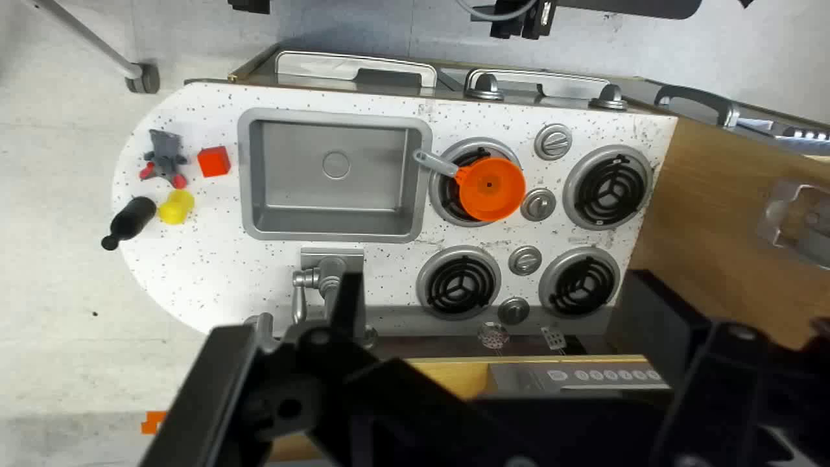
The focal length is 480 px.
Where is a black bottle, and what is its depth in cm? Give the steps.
Location: (131, 219)
Endpoints: (103, 247), (151, 200)
Span in pixels = sqrt((151 - 103)**2 + (247 - 200)**2) = 67 px
Actual span ~ 8.6 cm
Depth = focal length * actual span / span in pixels = 480 * 8.6 / 67 = 61.6 cm
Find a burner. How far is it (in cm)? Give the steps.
Location: (459, 276)
Endpoints: (418, 296), (498, 269)
Span in pixels = sqrt((498 - 418)**2 + (296 - 269)**2) = 84 px
Actual span ~ 13.0 cm
Depth = focal length * actual span / span in pixels = 480 * 13.0 / 84 = 74.3 cm
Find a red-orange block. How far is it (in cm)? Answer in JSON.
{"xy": [214, 163], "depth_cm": 58.3}
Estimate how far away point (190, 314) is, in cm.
71.2
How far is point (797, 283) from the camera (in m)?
0.49
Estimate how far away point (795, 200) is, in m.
0.49
